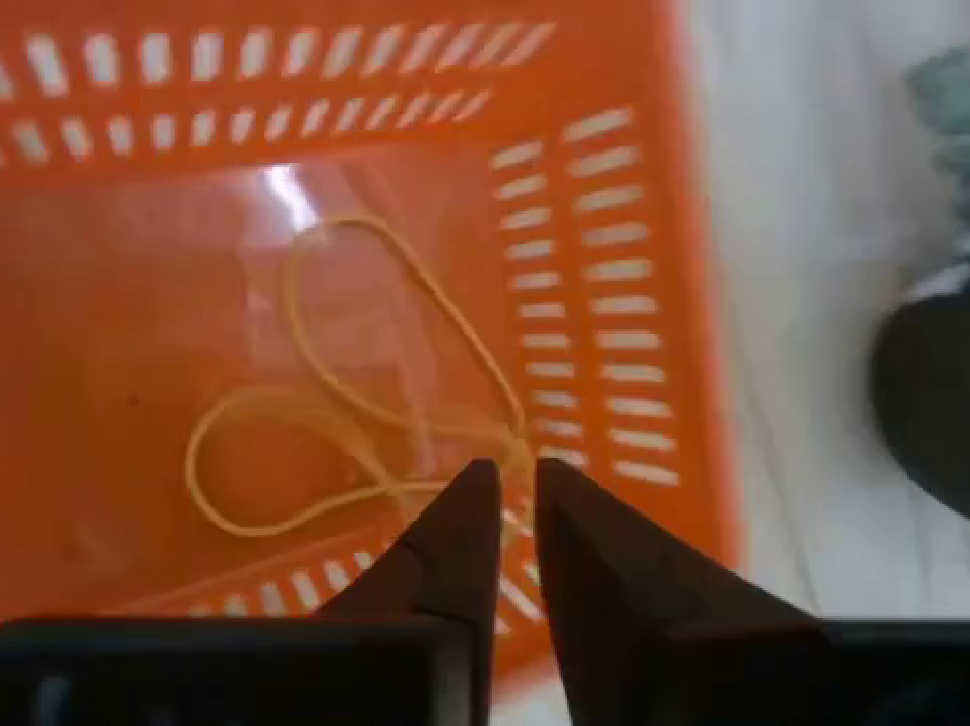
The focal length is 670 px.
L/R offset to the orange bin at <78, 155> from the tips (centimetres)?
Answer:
7.6 cm to the left.
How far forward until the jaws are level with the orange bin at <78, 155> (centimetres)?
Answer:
2.4 cm.
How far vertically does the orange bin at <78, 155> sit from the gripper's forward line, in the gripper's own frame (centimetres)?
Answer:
5.1 cm up.
